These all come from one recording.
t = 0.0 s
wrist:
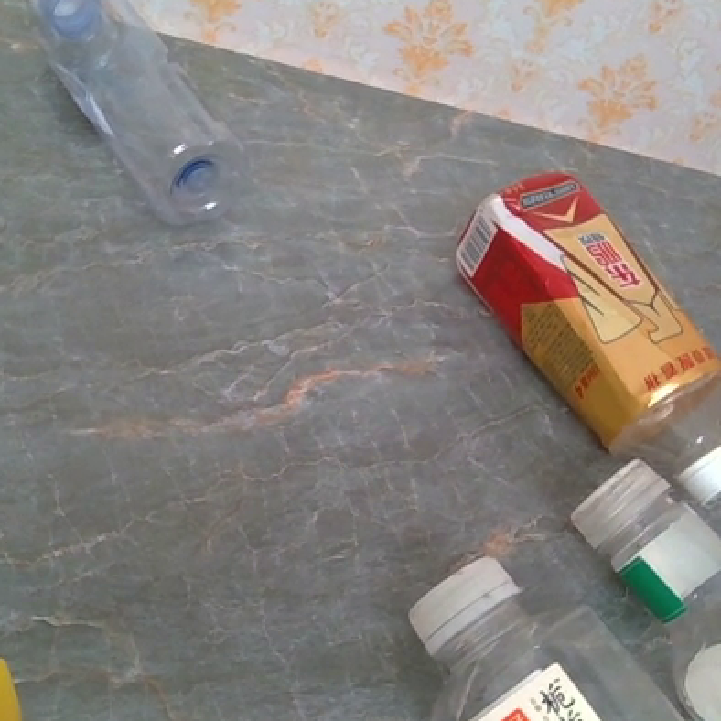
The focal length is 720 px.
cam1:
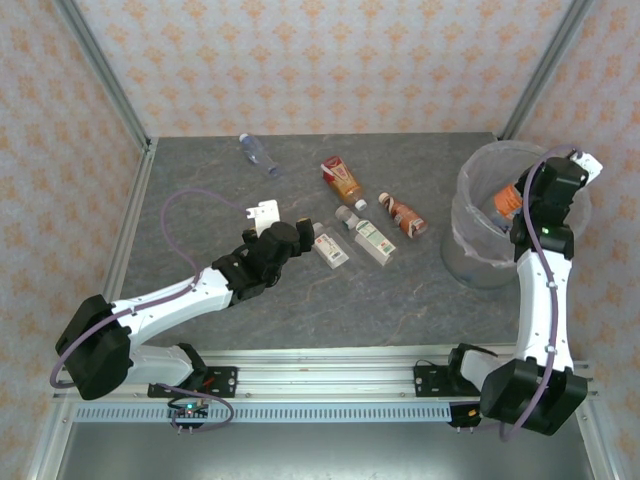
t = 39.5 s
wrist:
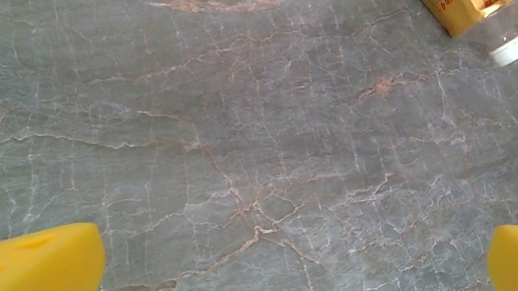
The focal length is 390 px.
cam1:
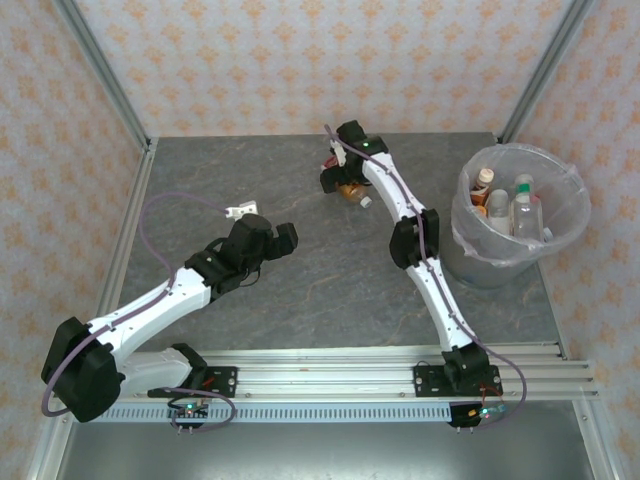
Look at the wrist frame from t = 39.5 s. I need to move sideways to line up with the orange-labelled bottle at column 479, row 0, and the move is 14.8 centimetres to the right.
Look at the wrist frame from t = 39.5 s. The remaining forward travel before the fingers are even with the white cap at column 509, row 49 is 24.0 centimetres.
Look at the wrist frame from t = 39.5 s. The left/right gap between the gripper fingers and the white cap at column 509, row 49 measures 17.7 centimetres to the right.
